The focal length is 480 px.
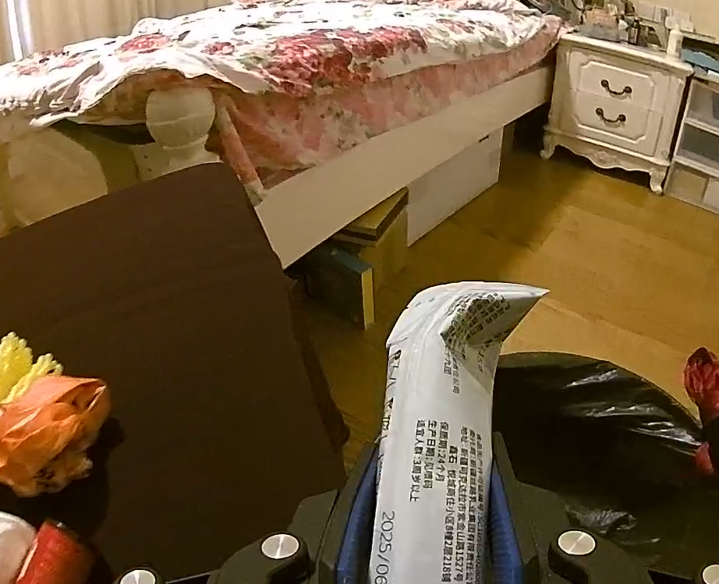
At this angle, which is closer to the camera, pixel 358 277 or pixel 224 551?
pixel 224 551

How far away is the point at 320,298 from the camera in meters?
1.137

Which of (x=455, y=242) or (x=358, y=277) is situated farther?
(x=455, y=242)

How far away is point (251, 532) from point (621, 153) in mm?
1944

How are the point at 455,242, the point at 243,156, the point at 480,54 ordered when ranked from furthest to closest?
the point at 455,242
the point at 480,54
the point at 243,156

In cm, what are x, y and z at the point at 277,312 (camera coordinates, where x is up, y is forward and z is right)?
(-1.0, 23.4, -4.1)

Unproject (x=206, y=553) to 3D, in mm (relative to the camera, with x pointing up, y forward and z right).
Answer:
(-85, 138, -55)

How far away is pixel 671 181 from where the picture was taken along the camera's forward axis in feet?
5.218

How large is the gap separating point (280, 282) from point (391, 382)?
0.153 m

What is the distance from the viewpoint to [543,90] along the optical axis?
1.686 meters

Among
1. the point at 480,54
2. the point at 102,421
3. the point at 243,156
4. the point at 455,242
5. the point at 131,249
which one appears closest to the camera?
the point at 102,421

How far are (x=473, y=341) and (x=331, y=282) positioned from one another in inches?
38.46

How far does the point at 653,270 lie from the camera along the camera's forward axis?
122.8cm

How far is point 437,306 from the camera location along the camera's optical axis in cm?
11.6

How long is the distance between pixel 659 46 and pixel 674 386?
5.100ft

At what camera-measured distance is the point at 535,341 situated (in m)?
1.032

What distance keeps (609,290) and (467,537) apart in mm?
1265

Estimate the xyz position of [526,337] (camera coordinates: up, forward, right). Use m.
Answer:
(-0.101, 1.049, 0.383)

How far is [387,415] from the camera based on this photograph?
10.5 cm

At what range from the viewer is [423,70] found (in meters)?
0.977

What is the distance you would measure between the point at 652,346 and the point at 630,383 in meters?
0.818

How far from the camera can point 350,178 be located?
945 millimetres

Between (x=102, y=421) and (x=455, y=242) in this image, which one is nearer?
(x=102, y=421)
